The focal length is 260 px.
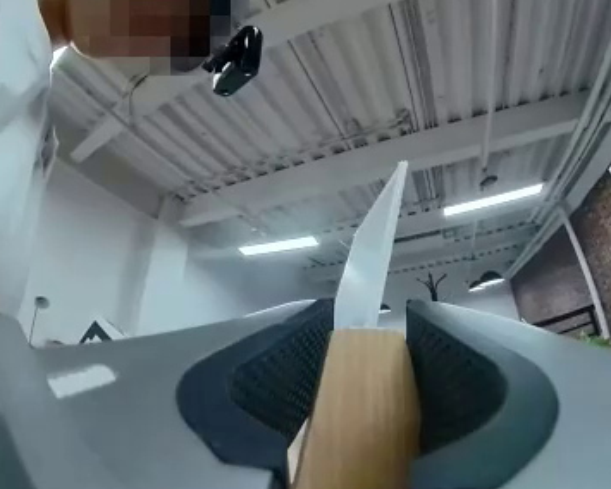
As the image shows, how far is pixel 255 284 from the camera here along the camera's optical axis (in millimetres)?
5584

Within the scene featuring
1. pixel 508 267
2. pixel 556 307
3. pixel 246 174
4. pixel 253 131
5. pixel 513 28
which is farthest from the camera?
pixel 508 267

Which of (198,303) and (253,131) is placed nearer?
(253,131)

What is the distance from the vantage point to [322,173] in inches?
109.31

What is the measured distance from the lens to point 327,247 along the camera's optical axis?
502.0 cm

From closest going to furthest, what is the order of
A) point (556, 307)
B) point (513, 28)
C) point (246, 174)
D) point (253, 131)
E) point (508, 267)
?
point (513, 28), point (253, 131), point (246, 174), point (556, 307), point (508, 267)

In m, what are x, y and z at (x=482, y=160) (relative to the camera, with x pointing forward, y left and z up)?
(2.089, -1.752, 0.774)

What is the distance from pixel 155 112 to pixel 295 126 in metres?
1.42

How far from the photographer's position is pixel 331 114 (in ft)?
7.32

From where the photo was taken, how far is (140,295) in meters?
3.32

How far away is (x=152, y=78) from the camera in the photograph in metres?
1.62

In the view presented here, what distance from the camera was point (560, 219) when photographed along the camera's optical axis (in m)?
3.01

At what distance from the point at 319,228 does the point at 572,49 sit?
172.01 inches

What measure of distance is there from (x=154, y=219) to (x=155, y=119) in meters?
1.71

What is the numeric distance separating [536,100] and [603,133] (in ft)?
3.33

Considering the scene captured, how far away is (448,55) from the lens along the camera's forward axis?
57.73 inches

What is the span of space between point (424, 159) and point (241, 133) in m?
1.88

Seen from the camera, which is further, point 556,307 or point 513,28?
point 556,307

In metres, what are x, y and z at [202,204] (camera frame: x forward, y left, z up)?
(3.688, 1.468, 0.522)

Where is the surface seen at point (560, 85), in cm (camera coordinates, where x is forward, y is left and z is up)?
(142.8, -246.7, 145.6)

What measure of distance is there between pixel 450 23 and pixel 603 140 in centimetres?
237.7

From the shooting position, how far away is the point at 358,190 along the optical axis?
136.74 inches
